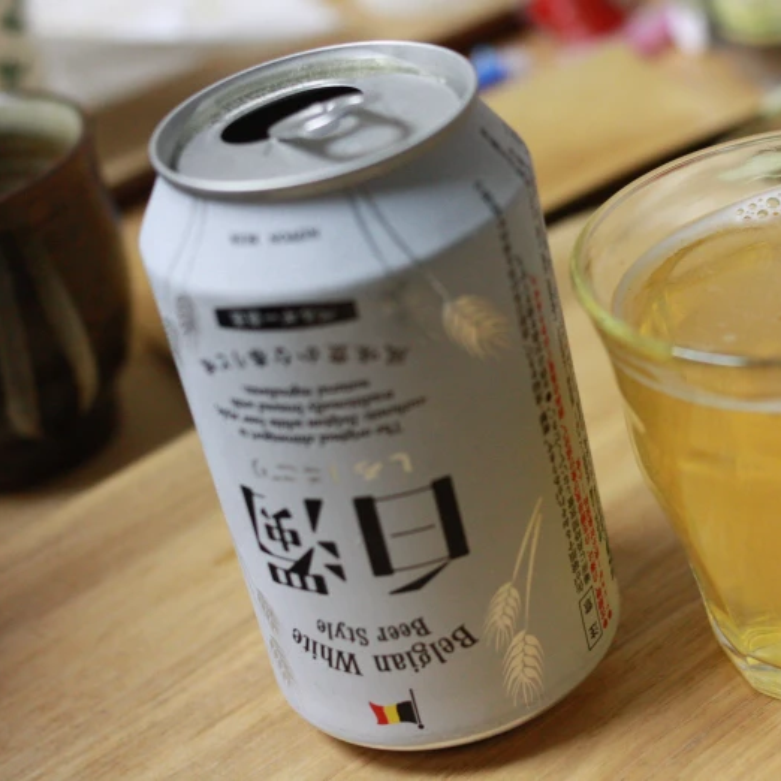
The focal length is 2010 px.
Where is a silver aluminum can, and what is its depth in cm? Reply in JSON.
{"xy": [380, 391], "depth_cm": 33.0}
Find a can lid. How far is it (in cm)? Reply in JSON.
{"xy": [311, 120], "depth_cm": 34.0}
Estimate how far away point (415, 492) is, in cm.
34.0
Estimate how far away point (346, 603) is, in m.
0.351
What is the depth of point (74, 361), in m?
0.490
